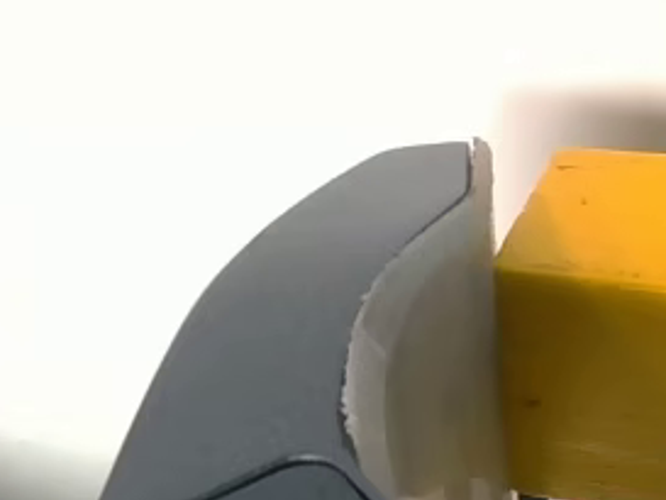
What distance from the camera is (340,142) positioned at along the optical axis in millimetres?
227

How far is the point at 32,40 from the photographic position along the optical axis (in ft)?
0.79

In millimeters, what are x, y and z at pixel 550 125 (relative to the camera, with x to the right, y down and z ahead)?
(48, -28, 206)

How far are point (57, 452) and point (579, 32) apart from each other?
0.21 m

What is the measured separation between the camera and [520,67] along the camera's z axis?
202 millimetres

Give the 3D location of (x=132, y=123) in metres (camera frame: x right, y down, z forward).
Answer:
(-0.048, -0.031, 0.244)

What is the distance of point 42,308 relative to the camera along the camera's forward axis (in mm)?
285

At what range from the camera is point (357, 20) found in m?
0.21

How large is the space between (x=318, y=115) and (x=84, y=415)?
131 mm

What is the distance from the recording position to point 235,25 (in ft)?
0.73

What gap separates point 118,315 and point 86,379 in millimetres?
28

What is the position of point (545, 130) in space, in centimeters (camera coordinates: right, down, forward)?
(4.7, -2.7, 20.7)

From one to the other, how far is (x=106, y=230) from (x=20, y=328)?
0.05 metres

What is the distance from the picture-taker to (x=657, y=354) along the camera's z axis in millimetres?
114

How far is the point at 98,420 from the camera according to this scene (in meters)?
0.30

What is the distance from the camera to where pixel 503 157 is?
0.21 meters
